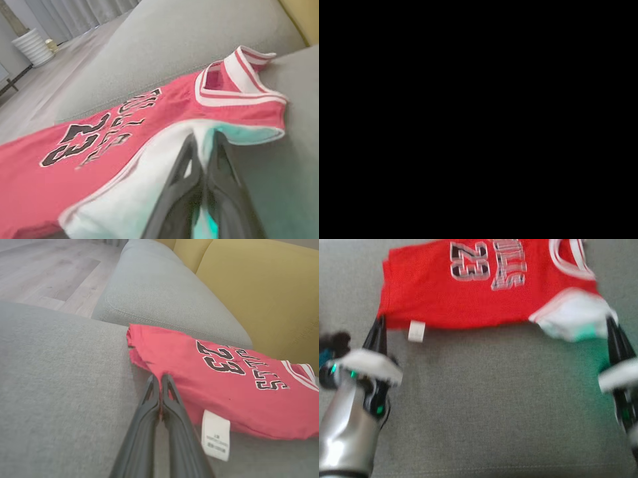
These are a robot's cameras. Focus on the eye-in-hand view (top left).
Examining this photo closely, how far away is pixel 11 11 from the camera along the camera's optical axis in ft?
10.95

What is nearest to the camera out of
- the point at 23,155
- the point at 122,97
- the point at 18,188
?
the point at 18,188

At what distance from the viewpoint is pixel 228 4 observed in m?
0.63

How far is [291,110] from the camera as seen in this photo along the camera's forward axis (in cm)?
22.3

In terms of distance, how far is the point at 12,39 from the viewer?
139.09 inches

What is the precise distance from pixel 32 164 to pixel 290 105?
28.5 cm

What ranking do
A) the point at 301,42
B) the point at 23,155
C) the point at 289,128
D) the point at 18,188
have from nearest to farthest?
1. the point at 289,128
2. the point at 18,188
3. the point at 23,155
4. the point at 301,42

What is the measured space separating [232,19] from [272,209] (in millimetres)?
481

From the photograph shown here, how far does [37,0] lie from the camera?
3.95 m

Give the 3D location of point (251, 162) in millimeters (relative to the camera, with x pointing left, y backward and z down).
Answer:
(-67, -200, 32)

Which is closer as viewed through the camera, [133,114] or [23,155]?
[133,114]

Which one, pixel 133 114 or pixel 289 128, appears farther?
pixel 133 114

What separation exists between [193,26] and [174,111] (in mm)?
385

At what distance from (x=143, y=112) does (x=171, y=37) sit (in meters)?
0.35

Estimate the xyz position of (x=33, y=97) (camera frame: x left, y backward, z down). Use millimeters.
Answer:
(1002, -2450, -182)

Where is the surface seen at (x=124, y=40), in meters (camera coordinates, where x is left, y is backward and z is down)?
(0.089, -0.769, -0.209)

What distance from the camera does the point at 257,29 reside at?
500mm

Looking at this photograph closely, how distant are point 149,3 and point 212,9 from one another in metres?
0.51

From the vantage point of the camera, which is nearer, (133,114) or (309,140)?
(309,140)

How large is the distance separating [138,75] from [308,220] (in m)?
0.47

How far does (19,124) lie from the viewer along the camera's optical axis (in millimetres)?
2043

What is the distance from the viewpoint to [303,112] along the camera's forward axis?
214 mm

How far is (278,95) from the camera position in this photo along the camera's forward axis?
0.23 meters
